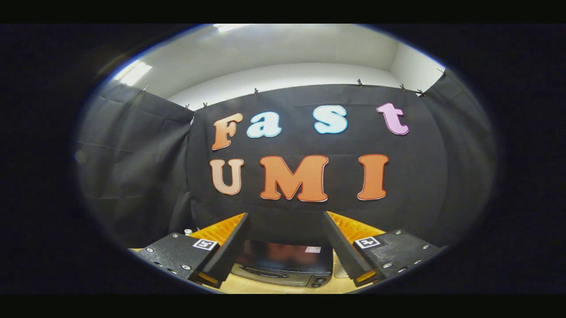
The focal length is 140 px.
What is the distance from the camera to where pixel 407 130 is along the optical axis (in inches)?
23.94

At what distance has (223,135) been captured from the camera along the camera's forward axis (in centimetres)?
99.4

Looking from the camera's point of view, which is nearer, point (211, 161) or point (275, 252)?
point (275, 252)

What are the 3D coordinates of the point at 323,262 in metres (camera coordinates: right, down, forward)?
(0.144, 0.443, 0.433)

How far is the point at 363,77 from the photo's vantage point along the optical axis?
1355 mm

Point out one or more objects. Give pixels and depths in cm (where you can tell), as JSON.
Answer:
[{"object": "black toaster oven", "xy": [285, 264], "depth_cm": 44.6}, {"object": "light wooden table", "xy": [265, 287]}]

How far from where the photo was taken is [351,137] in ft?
2.34

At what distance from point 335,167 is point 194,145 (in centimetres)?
114.1

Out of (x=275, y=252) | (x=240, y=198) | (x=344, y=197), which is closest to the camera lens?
(x=275, y=252)

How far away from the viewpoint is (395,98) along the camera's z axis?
64.0 cm

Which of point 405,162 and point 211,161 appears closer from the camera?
point 405,162

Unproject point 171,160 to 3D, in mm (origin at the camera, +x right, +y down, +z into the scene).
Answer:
(-990, -42, 957)

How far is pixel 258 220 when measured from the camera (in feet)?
2.71

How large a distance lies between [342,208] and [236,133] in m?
0.86

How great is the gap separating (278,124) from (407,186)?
2.851 ft

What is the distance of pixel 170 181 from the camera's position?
0.95 meters

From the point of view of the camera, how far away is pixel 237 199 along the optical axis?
892 millimetres

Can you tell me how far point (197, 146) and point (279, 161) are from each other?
0.78 metres
